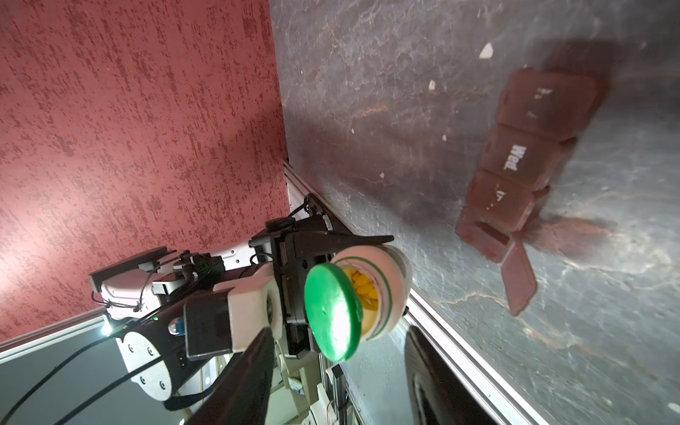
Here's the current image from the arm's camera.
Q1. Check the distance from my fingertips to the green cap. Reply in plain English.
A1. Approximately 1.4 cm.

